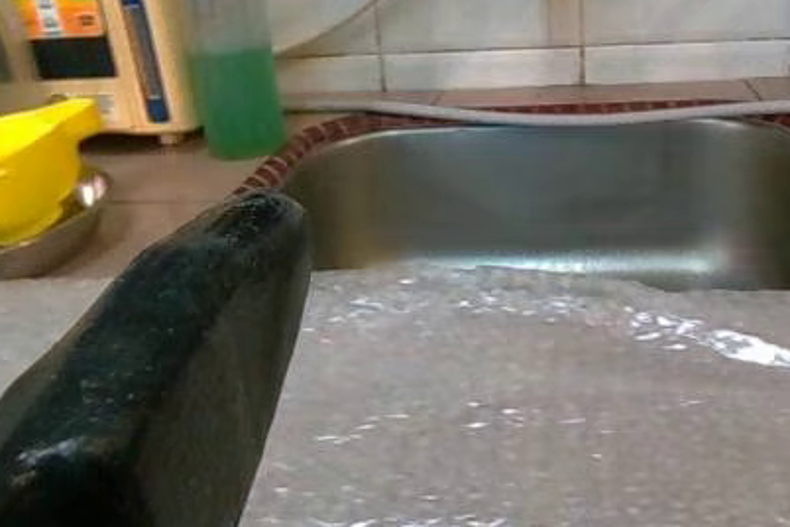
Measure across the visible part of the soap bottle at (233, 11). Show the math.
Physical size ≈ 5.0 cm
Edge pixels: (189, 18), (261, 7)
Size in the image = √((261 − 189)² + (18 − 7)²) = 73 px
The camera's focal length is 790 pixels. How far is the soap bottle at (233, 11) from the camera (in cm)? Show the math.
Depth = focal length × physical size / size in the image = 790 × 5.0 / 73 = 54.1 cm
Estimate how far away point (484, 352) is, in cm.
29.2
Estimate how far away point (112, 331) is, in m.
0.064
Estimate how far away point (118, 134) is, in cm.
65.1
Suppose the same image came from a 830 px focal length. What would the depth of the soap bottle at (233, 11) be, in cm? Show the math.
Depth = focal length × physical size / size in the image = 830 × 5.0 / 73 = 56.8 cm
